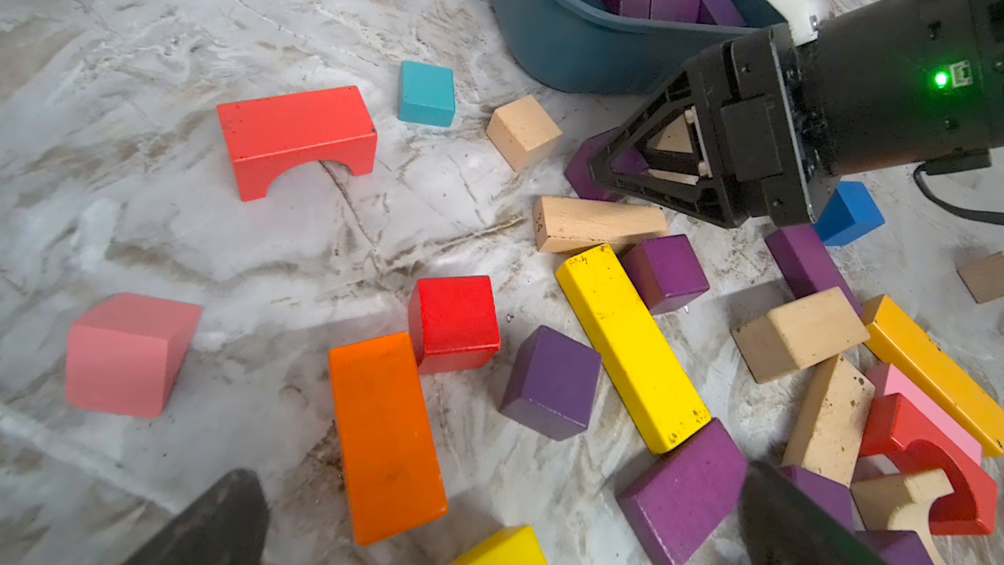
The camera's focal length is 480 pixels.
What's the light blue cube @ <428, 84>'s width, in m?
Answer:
0.027 m.
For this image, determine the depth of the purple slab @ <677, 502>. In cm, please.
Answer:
19.1 cm.
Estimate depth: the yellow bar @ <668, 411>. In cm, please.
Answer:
20.7 cm.
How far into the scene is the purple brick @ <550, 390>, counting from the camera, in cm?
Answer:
18.7 cm.
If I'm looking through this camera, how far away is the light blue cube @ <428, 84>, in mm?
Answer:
250 mm.
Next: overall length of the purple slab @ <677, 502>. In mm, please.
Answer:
58 mm.
